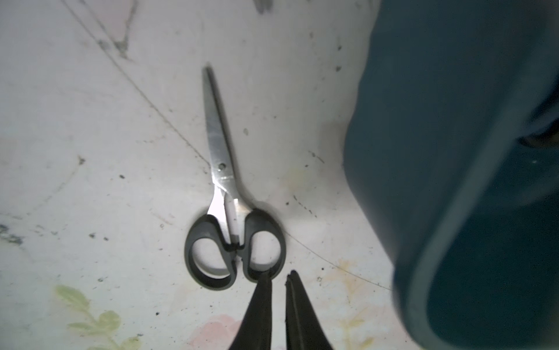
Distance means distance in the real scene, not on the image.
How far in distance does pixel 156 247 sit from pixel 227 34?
0.111m

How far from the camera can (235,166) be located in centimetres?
9.8

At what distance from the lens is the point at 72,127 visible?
8.2 centimetres

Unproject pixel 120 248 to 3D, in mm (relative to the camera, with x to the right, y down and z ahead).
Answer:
(-90, 41, 112)

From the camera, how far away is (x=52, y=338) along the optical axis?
14.0 centimetres

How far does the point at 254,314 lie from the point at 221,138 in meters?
0.067

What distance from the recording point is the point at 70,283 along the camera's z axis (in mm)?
120

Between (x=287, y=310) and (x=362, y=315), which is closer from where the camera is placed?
(x=287, y=310)

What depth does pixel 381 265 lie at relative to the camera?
14.4 cm

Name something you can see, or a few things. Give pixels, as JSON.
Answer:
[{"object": "box", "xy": [453, 151]}]

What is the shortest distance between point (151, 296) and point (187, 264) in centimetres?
4.2

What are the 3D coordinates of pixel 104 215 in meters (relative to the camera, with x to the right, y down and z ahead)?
(-0.089, 0.021, 0.102)

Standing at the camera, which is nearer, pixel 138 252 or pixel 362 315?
pixel 138 252

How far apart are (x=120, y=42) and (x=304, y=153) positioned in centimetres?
8.4

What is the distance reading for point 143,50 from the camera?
0.073 meters

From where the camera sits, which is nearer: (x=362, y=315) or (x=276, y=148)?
(x=276, y=148)

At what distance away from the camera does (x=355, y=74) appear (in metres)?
0.085

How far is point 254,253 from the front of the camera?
0.125m
